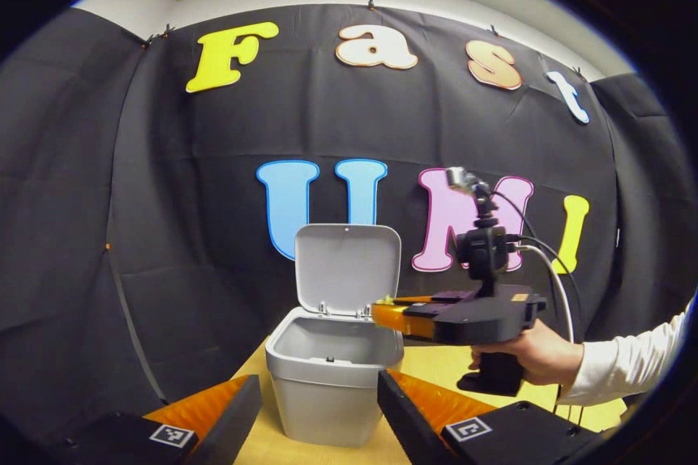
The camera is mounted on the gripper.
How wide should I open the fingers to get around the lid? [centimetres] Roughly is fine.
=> About 20 centimeters.
